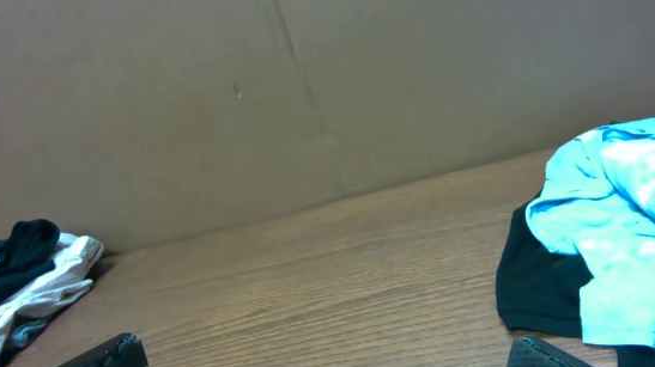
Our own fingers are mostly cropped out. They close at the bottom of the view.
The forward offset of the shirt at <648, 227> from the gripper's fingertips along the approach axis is 221 mm.
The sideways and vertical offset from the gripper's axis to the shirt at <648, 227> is 271 mm to the right and 75 mm down.
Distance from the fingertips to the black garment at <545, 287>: 302 mm.
